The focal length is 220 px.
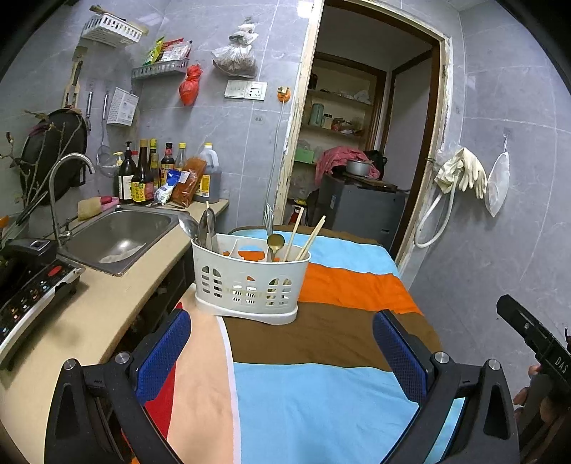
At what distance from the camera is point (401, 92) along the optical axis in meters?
1.34

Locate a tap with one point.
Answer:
(51,189)

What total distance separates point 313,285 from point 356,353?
196mm

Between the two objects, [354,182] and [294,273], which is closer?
[294,273]

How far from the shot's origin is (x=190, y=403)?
0.20m

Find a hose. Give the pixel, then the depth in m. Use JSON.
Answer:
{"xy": [457, 178], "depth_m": 0.693}

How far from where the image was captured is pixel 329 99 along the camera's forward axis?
1.81m

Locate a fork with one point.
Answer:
(267, 218)

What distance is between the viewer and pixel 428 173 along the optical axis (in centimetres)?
87.7

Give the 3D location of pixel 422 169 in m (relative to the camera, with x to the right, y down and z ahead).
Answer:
(0.729, -0.415, 0.924)

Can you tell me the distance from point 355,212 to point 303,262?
3.723 ft

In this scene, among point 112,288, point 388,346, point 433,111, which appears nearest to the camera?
point 388,346

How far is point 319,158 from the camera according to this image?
2059 millimetres

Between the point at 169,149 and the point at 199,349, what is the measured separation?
0.86 metres

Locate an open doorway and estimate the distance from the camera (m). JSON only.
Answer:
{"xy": [360, 142], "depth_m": 1.976}

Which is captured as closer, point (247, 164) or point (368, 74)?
point (247, 164)

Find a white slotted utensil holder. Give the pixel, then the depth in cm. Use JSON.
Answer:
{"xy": [249, 282], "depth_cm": 32.3}

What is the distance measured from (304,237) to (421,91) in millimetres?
1504

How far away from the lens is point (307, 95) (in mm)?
1799

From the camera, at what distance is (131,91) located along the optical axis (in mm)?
625

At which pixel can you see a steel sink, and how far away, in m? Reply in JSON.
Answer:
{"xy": [118, 236], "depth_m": 0.692}

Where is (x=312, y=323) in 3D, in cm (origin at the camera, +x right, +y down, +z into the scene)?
(5.4, 13.6, 38.0)

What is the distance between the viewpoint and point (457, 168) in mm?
680
